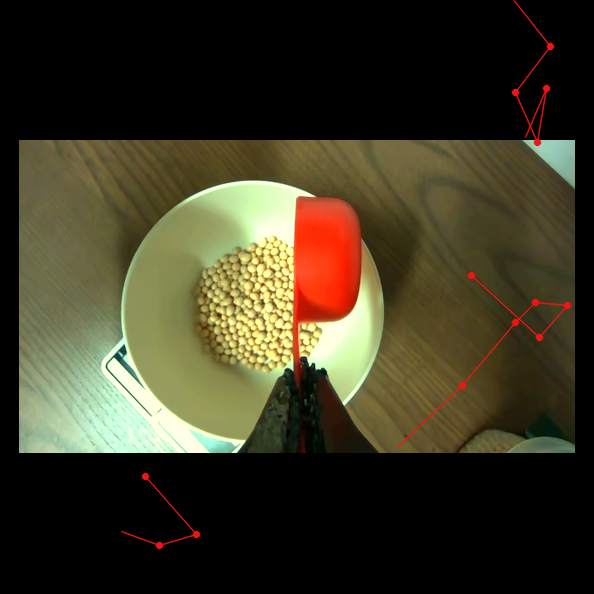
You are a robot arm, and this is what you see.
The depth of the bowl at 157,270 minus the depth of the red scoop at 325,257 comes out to 95 mm.
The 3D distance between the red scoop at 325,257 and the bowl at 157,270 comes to 144 mm.
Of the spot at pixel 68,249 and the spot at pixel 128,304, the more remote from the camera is the spot at pixel 68,249.
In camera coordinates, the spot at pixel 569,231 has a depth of 287 mm.
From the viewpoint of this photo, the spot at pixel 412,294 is 283 mm away.
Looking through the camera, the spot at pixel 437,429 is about 278 mm away.
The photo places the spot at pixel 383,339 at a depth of 281 mm.
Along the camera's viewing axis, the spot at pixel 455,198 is 288 mm out.
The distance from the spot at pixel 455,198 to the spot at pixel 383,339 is 163 mm.
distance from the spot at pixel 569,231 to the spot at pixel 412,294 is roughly 174 mm
